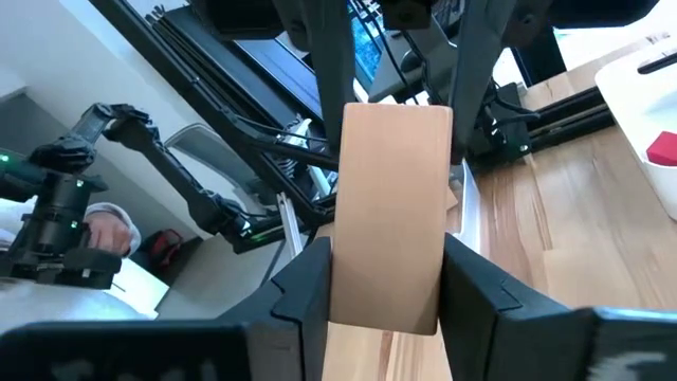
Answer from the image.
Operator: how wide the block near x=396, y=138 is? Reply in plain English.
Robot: That'd be about 2.9 cm.
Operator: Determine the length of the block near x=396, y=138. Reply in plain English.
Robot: Estimated 6.0 cm.
